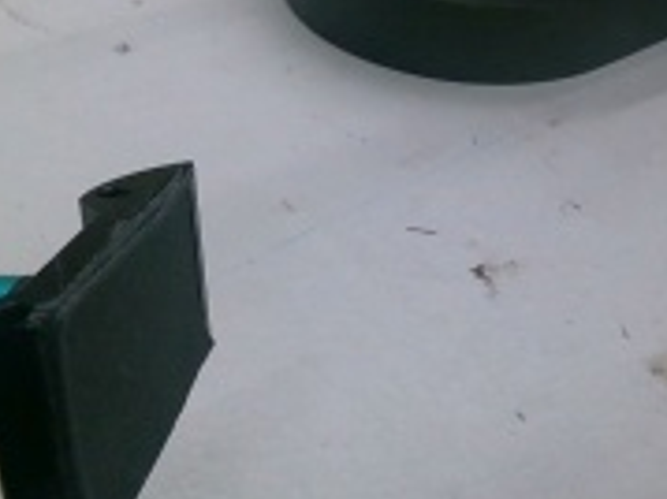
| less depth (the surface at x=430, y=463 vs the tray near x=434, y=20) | surface at x=430, y=463 |
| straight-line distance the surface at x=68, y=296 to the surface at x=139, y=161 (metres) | 0.176 |
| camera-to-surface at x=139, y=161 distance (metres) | 0.244 |
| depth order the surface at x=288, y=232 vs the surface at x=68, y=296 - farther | surface at x=288, y=232 |
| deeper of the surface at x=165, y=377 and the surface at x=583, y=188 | surface at x=583, y=188 |
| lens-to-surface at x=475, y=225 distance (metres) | 0.224 |
